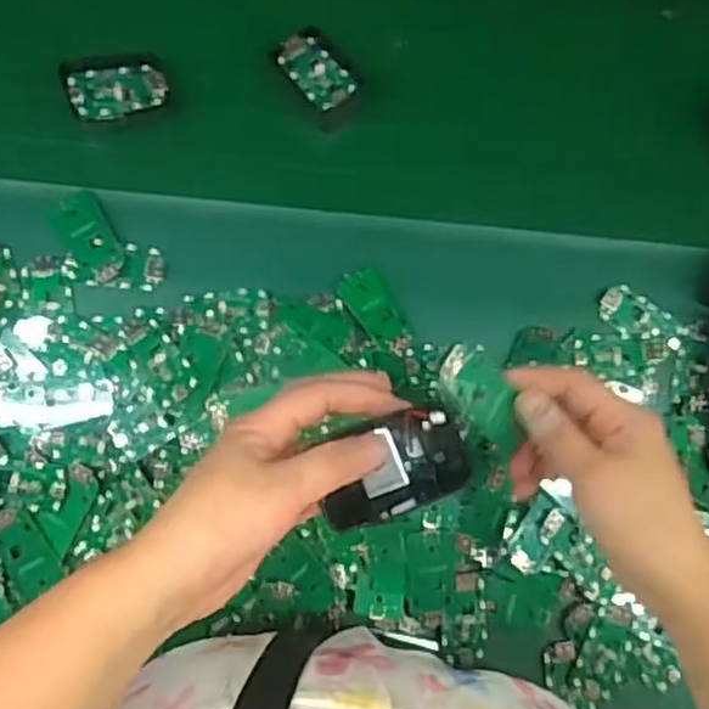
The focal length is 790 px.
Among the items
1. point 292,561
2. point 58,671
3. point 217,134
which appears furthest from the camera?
point 217,134

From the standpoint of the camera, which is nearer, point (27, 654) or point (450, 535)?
point (27, 654)

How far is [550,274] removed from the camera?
0.560 metres

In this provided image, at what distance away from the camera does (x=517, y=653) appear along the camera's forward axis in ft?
1.770

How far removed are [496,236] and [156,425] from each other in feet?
0.871

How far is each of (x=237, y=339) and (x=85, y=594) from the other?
23.6 cm

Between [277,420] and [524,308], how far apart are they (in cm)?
26.9

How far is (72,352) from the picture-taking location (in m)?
0.513

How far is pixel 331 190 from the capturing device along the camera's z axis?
98.6cm

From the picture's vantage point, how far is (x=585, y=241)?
560 millimetres

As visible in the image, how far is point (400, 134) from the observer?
0.973m

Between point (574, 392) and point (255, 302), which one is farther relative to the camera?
point (255, 302)

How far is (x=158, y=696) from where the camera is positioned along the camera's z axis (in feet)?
1.238

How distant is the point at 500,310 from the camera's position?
1.863ft

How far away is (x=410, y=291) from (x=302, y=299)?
77mm

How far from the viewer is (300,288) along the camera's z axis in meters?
0.552

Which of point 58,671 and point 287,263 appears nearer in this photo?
point 58,671

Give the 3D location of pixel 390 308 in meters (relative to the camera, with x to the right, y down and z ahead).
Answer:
(0.025, -0.032, 0.547)

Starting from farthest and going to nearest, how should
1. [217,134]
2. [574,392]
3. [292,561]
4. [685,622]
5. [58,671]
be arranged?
[217,134] → [292,561] → [574,392] → [685,622] → [58,671]

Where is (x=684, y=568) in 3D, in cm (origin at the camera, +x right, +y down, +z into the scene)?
(14.6, 9.5, 35.1)

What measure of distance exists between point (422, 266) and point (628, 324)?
0.510 ft

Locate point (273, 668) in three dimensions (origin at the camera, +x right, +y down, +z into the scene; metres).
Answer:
(-0.038, 0.148, 0.374)

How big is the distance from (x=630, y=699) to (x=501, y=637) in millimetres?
96
